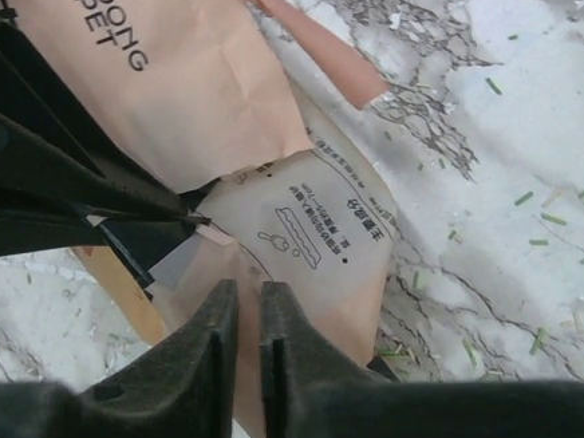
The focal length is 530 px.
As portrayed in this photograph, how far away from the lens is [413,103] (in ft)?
0.888

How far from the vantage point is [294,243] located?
7.09 inches

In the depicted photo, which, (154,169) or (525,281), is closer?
(154,169)

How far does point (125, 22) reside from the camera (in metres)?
0.163

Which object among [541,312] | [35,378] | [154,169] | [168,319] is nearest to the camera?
[168,319]

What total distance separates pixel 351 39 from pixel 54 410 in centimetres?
27.6

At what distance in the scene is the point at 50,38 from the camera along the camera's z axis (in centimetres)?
15.6

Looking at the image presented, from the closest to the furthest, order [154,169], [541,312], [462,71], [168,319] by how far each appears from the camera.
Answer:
[168,319] < [154,169] < [541,312] < [462,71]

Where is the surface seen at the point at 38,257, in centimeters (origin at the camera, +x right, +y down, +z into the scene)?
(-16.4, 2.5, 33.3)

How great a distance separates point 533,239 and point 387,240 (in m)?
0.099

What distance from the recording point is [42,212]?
5.12 inches

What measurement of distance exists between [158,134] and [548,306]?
0.190 metres

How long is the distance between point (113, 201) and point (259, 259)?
0.171ft

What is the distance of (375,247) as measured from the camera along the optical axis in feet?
0.612

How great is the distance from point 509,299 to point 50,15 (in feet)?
0.727

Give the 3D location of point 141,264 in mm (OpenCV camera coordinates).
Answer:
(-42, 13, 144)

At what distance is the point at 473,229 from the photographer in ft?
0.842

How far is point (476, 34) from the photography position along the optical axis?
265 mm

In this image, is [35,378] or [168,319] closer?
[168,319]

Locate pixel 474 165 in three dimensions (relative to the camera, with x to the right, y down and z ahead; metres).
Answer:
(0.089, -0.026, 0.259)

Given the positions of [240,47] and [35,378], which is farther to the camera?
[35,378]

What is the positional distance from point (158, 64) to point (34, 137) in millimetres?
63

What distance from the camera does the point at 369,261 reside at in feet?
0.608
